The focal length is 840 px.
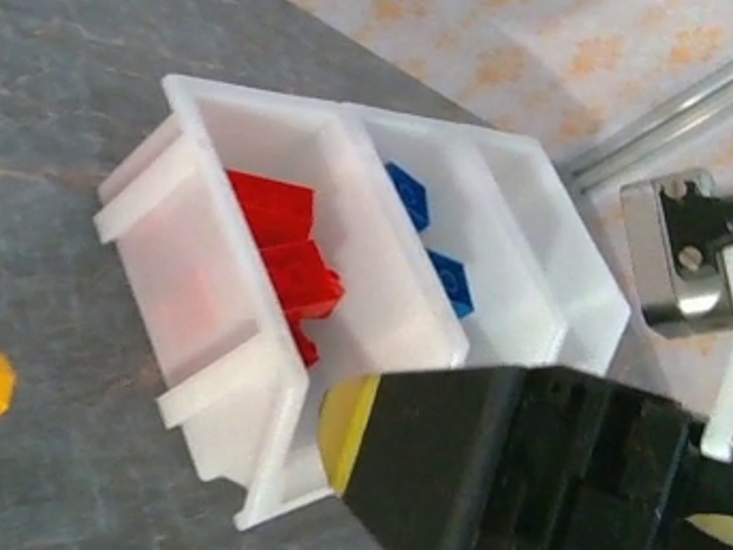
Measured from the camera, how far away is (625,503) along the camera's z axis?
0.200 metres

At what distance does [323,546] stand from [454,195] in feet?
0.763

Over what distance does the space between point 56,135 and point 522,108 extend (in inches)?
22.65

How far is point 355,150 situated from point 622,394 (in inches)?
9.60

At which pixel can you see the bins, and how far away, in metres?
(208, 146), 0.339 metres

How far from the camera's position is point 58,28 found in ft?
1.386

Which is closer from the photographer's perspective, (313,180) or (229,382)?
(229,382)

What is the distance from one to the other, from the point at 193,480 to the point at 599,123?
0.690m

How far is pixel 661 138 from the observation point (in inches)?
35.67

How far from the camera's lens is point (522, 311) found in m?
0.508

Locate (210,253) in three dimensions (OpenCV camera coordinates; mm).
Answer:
(-64, -9, 338)

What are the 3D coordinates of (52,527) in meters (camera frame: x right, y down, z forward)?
(-0.113, 0.092, 0.293)

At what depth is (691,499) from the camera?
0.697 feet

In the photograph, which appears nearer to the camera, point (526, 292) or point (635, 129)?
point (526, 292)

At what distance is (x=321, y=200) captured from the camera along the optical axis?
43.1cm

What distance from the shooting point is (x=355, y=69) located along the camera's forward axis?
664 millimetres

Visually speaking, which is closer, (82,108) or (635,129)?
(82,108)

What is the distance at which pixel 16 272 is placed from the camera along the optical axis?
0.331m
